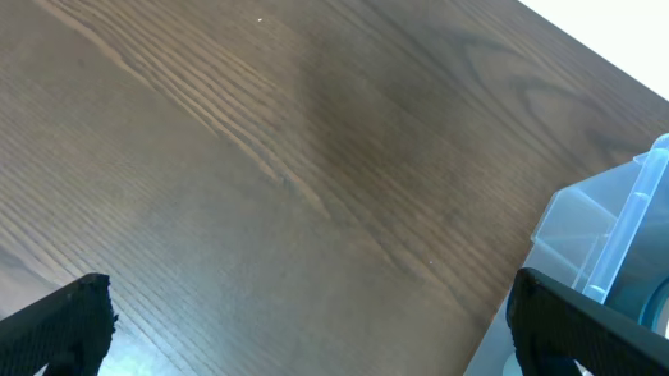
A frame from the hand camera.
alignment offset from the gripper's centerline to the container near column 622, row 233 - 8.9 in to the right, 4.3 in down.
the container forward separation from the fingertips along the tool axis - 6.4 in.
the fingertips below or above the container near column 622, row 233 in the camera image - Below.
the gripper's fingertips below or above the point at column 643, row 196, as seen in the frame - Below.
